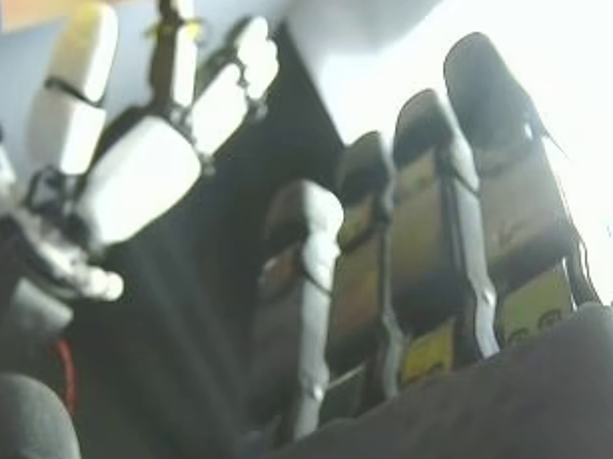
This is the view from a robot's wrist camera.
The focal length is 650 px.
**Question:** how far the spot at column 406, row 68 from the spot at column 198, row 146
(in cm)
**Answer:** around 36.7 cm

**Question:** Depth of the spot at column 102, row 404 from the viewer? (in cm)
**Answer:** around 92.1 cm

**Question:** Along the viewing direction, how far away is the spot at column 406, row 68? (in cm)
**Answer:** around 70.5 cm

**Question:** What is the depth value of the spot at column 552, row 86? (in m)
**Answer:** around 0.588 m

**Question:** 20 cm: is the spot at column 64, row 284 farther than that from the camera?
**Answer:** yes

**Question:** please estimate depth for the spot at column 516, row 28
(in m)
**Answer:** around 0.607 m

